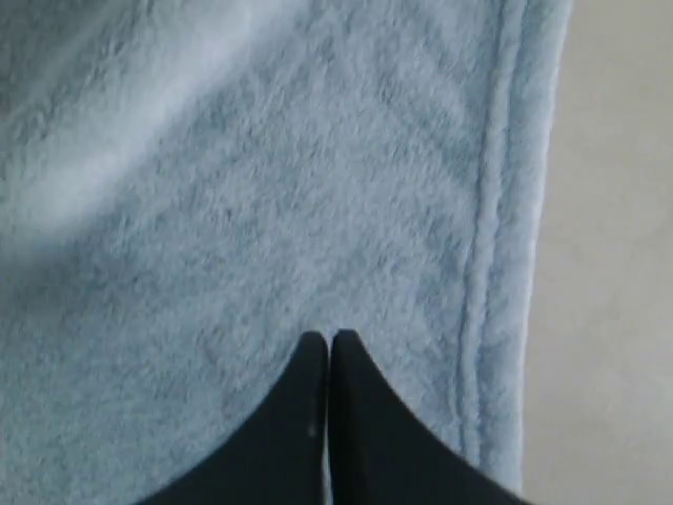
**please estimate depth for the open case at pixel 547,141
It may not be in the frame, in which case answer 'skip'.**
skip

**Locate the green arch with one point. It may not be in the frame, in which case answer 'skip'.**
skip

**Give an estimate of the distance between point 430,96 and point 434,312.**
6.4 cm

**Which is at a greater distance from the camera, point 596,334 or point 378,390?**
point 596,334

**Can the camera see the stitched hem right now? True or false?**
true

